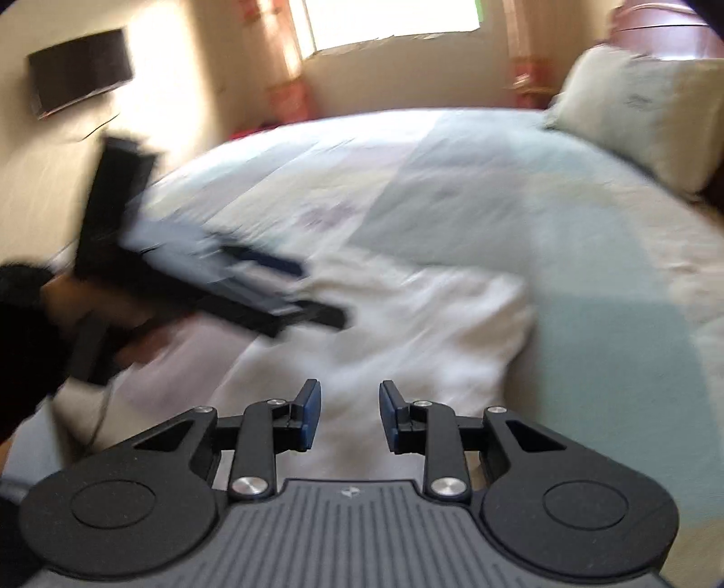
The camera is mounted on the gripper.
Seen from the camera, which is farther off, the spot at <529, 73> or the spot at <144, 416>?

The spot at <529, 73> is deeper.

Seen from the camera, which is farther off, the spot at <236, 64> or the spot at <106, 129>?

The spot at <236, 64> is deeper.

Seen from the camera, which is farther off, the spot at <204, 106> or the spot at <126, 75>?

The spot at <204, 106> is deeper.

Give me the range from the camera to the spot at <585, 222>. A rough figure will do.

Somewhere near 0.4 m.

